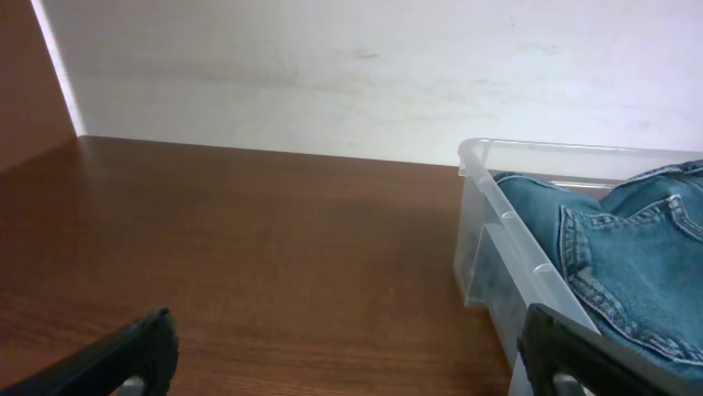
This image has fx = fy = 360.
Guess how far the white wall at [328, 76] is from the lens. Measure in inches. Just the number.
22.4
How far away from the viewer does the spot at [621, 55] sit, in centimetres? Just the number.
51.5
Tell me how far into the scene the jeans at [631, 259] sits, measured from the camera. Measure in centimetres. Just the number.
25.9
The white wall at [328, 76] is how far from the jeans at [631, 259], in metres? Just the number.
0.460
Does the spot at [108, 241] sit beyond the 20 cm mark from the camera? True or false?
true
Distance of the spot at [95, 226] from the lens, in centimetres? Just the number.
41.7
